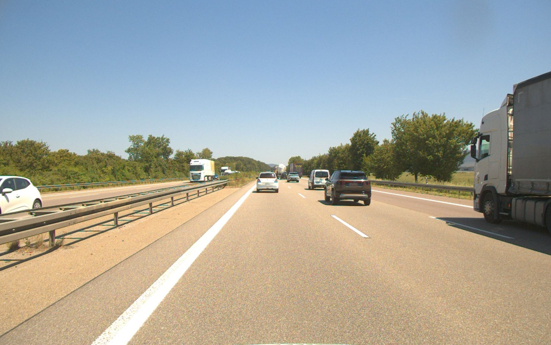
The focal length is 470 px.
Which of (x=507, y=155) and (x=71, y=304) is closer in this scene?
(x=71, y=304)

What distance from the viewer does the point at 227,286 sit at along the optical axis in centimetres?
640

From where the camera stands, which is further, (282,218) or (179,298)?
(282,218)

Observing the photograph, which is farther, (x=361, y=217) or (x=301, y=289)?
(x=361, y=217)

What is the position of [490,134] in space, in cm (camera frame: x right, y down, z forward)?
(699, -118, 1519)

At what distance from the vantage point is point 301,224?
14.0 metres

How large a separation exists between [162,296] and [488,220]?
43.1ft

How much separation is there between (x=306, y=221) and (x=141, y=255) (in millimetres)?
7292

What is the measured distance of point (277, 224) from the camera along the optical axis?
13912 millimetres

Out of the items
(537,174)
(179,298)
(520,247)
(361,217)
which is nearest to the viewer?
(179,298)

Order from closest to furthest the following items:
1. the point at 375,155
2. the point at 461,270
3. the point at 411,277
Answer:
the point at 411,277
the point at 461,270
the point at 375,155

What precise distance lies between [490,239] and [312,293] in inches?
275

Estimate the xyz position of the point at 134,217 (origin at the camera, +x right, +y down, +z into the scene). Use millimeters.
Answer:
(-4778, 1433, 15928)

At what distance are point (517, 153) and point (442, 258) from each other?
22.7ft

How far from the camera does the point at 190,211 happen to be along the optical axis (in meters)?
18.0

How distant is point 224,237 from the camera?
11.2m

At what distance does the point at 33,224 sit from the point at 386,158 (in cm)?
6707

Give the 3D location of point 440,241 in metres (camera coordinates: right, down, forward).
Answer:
(3.82, 1.51, 10.84)

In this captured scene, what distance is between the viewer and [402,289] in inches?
248

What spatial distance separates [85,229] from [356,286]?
8.66 meters

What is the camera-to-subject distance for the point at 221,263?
26.0 feet

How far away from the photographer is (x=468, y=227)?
13.8 m

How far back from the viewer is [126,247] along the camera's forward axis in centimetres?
963
